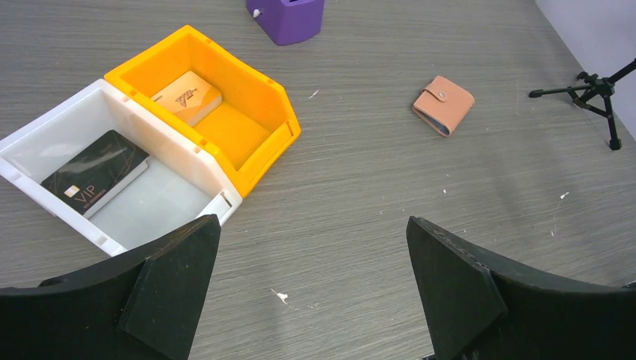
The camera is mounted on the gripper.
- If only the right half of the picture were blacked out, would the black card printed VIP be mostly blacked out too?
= no
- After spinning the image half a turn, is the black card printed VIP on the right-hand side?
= yes
